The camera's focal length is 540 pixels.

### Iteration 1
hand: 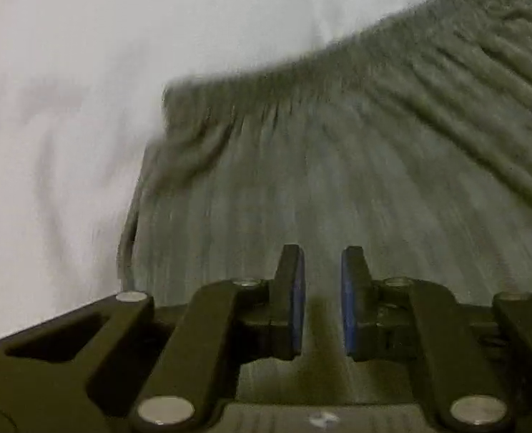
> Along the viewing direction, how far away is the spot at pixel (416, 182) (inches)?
Approx. 8.2 inches

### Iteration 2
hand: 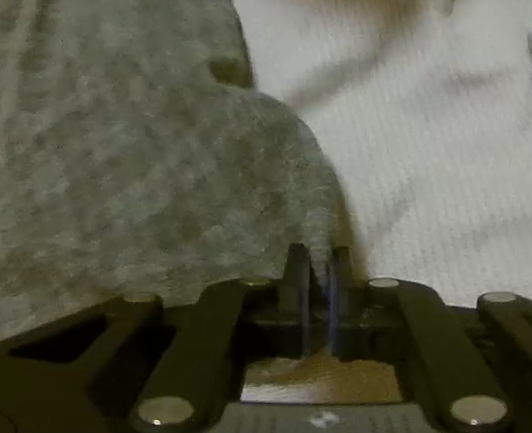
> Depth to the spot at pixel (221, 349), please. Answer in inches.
Approx. 3.2 inches
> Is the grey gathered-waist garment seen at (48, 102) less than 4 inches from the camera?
No

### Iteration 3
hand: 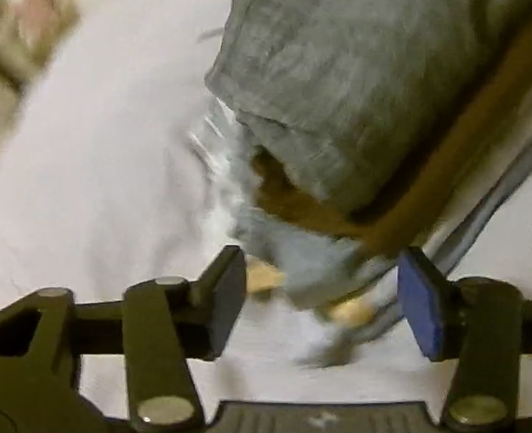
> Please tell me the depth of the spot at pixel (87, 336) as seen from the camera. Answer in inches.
Approx. 3.7 inches
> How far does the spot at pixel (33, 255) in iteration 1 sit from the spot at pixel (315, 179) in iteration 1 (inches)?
Approx. 5.3 inches
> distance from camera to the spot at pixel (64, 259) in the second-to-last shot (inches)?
Approx. 8.4 inches
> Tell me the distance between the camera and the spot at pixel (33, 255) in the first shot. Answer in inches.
Approx. 9.1 inches
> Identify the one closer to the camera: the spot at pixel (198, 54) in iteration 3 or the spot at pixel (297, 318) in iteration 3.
The spot at pixel (297, 318) in iteration 3
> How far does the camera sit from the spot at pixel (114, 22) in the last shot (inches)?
Approx. 34.5 inches
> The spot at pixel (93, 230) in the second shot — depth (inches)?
Approx. 8.4 inches
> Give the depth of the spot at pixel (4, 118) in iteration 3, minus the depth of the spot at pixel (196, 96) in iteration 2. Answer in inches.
70.3 inches
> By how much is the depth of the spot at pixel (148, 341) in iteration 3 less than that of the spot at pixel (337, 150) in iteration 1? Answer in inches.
5.3 inches
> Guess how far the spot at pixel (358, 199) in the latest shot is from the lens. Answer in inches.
Approx. 8.3 inches
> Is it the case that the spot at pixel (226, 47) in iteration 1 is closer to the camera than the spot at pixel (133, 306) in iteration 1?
No
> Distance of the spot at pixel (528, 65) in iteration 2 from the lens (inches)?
Approx. 7.2 inches
